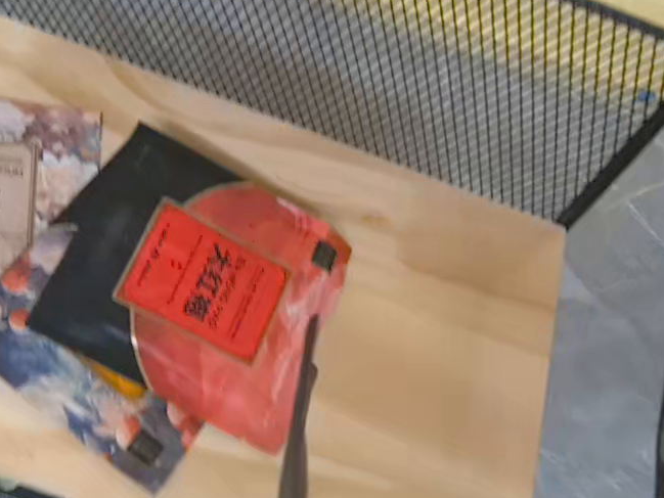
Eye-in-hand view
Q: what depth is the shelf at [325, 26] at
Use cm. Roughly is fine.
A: Around 53 cm.
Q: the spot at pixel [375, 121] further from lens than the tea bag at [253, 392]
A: Yes.
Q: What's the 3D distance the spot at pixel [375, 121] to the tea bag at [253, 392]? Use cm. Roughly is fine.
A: Around 31 cm.
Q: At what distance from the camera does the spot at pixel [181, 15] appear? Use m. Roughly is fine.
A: The spot at pixel [181, 15] sits about 0.50 m away.
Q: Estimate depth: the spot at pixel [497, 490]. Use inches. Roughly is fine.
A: 9 in, roughly.
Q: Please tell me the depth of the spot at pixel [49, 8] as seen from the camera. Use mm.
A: 473 mm or so.
